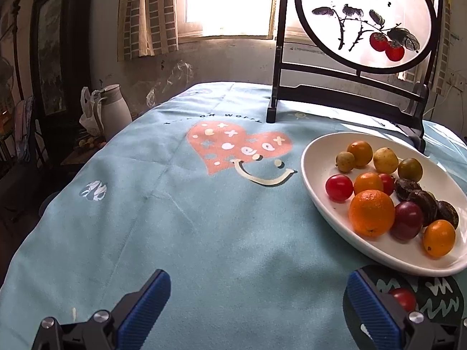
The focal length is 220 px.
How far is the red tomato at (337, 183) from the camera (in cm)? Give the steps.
Real span ~ 3.0 cm
Edge pixels: (332, 175), (346, 199)
Span in pixels = sqrt((346 - 332)**2 + (199 - 175)**2) = 28 px
Depth = focal length * real span / span in pixels = 220 * 3.0 / 28 = 23.6 cm
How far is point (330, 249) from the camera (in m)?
0.19
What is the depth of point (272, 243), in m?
0.19
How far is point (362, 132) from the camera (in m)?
0.38
